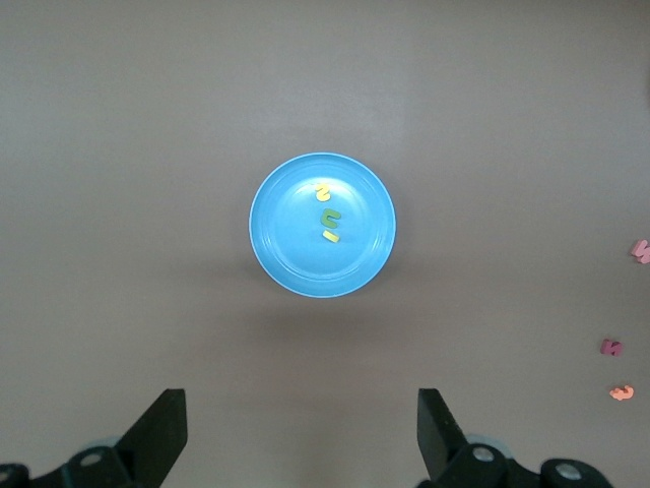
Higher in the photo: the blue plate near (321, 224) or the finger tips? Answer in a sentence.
The blue plate near (321, 224) is higher in the photo.
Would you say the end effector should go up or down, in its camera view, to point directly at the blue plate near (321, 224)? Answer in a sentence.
To point straight at the blue plate, the robot's hand shifts in its camera picture up.
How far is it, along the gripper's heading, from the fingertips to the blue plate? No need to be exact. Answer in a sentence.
Measured along the approach axis, the fingertips are short of the blue plate by 389 millimeters.
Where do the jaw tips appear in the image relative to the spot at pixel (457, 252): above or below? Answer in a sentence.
In the image, the jaw tips are below the spot at pixel (457, 252).
